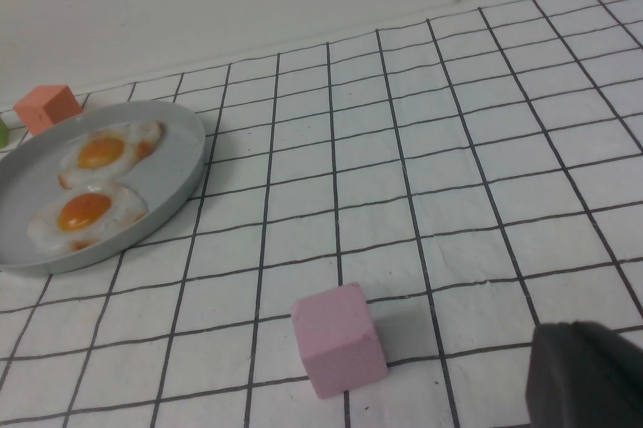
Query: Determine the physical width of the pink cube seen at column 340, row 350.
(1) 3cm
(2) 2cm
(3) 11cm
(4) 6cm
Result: 1
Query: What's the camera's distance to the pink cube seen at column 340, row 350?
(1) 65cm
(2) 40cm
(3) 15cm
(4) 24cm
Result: 4
